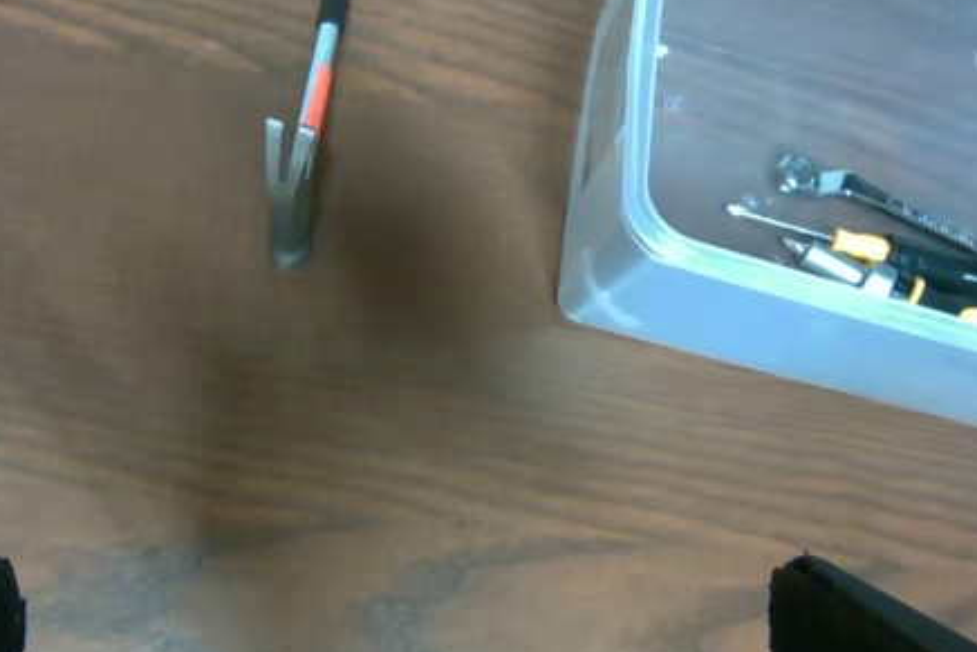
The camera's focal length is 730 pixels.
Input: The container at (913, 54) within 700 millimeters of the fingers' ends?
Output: yes
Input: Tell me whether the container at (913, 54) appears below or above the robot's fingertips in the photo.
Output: above
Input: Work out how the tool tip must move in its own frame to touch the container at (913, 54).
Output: 259 millimeters to the right / 37 millimeters up / 335 millimeters forward
